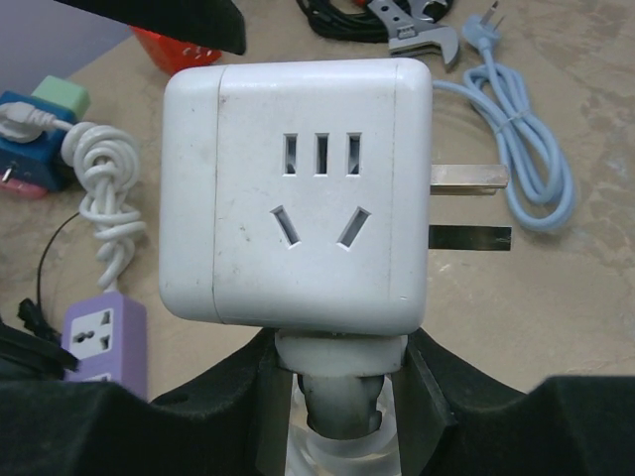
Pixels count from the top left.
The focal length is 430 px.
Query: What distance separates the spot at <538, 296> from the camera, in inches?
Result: 11.4 inches
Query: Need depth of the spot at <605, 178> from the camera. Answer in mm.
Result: 319 millimetres
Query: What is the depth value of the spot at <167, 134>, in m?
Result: 0.094 metres
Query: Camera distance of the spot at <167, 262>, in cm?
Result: 9.4 centimetres
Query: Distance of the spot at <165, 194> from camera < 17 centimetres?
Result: yep
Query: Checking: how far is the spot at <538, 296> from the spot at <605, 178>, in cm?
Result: 11.6 centimetres
